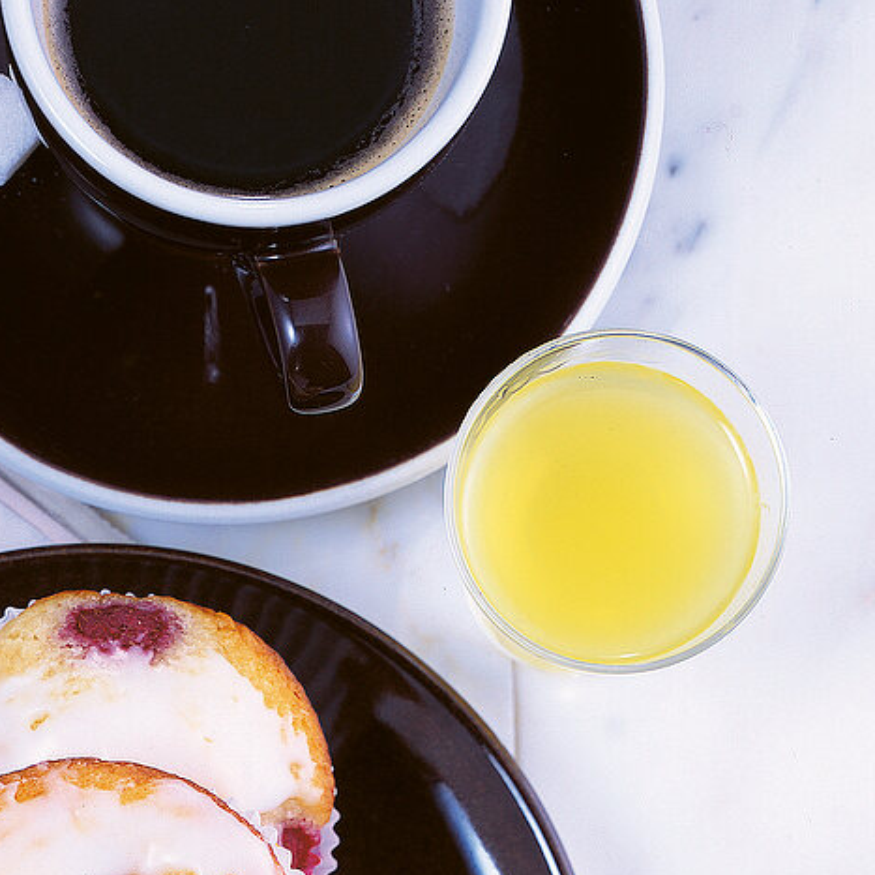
<question>i wonder if the clear drinking glass seen at column 615, row 503 is wider than 0.09 m</question>
<answer>no</answer>
